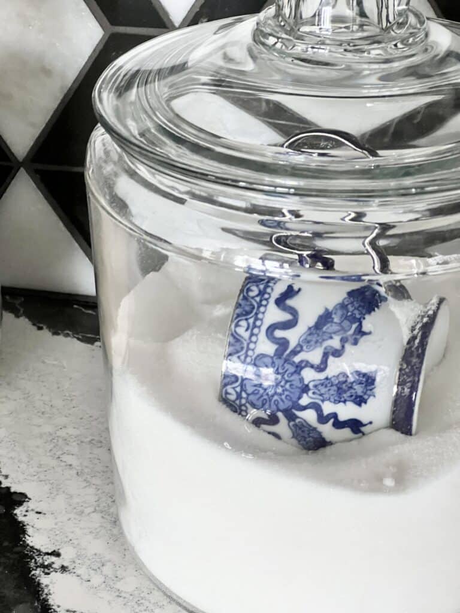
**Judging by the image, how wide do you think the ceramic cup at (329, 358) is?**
~8 cm.

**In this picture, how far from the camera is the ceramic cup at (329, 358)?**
~39 cm.

